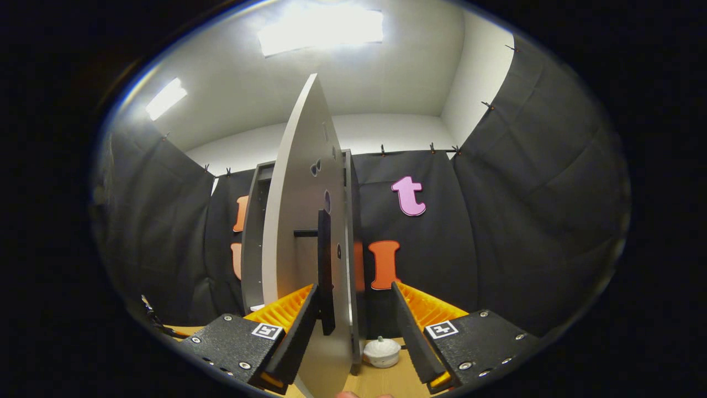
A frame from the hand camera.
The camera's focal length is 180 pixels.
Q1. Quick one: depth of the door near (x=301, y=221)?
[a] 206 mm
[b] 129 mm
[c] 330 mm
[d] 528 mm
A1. [a]

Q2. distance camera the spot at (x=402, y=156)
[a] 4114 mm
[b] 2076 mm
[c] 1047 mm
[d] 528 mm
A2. [c]

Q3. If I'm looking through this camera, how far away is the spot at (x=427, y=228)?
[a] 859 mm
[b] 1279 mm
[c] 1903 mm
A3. [a]

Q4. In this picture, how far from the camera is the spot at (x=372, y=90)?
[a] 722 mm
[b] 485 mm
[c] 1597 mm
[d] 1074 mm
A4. [c]

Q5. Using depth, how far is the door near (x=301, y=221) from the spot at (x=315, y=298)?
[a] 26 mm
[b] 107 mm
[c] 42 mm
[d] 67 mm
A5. [b]

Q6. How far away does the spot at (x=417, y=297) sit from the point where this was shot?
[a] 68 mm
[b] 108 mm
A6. [b]

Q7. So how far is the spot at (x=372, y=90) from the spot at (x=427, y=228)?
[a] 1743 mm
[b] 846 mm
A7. [a]

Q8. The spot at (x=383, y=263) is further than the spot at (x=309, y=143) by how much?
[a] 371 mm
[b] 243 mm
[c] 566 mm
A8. [c]

